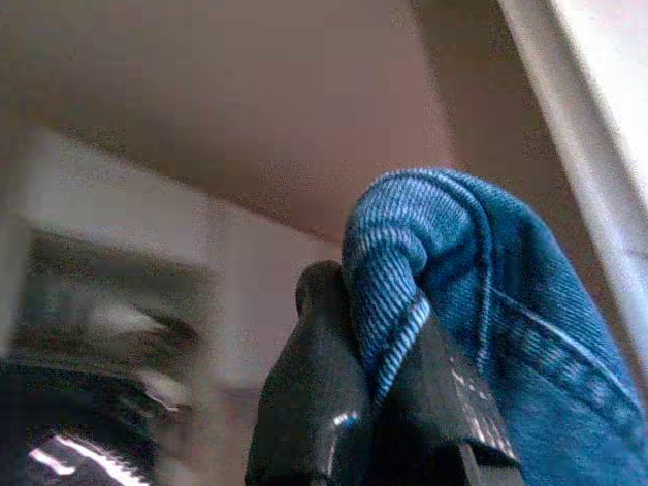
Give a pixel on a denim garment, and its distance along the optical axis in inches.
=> x=479, y=294, 3.7 in
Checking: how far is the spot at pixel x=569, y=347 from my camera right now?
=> Approximately 3.3 in.
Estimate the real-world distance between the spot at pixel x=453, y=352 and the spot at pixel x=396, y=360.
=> Approximately 0.4 in.
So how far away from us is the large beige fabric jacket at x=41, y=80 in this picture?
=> Large beige fabric jacket not found.
